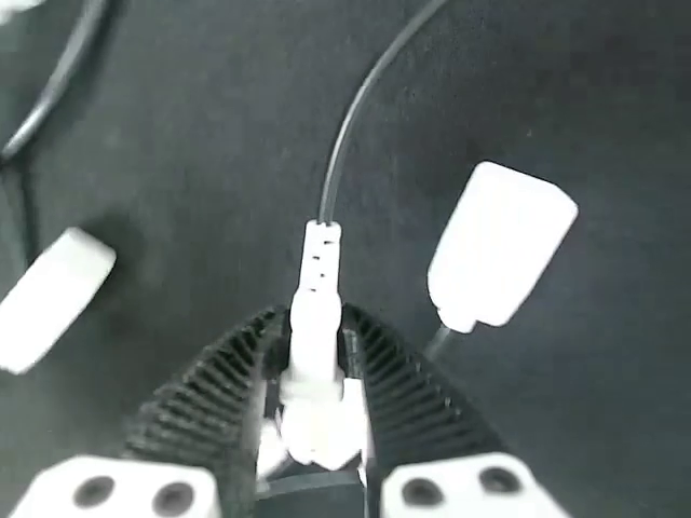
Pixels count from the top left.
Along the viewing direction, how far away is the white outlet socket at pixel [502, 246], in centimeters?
15.7 centimeters
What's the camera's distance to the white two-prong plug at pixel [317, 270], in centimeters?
13.3 centimeters
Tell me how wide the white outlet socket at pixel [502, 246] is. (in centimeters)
3.4 centimeters
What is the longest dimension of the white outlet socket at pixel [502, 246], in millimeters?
60 millimeters
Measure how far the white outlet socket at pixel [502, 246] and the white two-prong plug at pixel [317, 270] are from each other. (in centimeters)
6.3 centimeters
